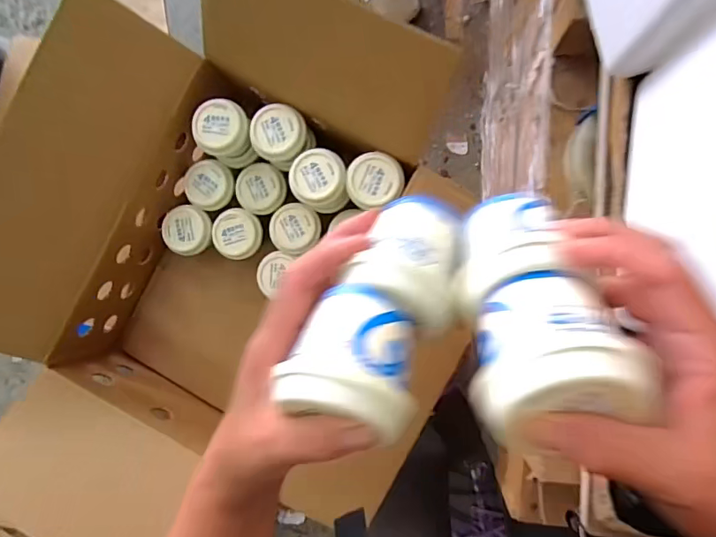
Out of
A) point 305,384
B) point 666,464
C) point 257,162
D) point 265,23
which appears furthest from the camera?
point 257,162

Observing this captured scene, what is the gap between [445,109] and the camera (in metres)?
1.23

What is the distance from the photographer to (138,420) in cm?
64.0

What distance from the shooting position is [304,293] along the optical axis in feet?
0.91

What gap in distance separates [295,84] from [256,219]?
19.3 centimetres

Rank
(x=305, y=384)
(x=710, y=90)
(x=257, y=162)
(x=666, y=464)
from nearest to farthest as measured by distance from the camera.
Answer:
(x=666, y=464), (x=305, y=384), (x=710, y=90), (x=257, y=162)

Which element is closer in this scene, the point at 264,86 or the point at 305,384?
the point at 305,384

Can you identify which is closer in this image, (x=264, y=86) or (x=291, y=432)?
(x=291, y=432)

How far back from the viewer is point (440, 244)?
11.06 inches

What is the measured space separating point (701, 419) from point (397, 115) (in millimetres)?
449

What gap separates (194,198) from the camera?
0.71 meters

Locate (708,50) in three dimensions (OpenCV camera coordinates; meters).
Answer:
(0.232, -0.144, 0.332)

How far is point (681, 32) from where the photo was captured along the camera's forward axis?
1.157 feet

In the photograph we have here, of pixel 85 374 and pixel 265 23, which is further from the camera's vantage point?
pixel 85 374

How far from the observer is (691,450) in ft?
0.66

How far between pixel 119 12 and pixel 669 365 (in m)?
0.64

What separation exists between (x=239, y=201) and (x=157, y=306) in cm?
22.1

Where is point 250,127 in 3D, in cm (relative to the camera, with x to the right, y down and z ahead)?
(-13.6, -17.8, 63.6)

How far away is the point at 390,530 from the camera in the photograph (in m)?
0.78

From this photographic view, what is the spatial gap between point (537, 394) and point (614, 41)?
338mm

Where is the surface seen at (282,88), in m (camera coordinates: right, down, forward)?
(-0.093, -0.222, 0.619)

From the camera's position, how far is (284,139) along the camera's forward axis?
629 millimetres
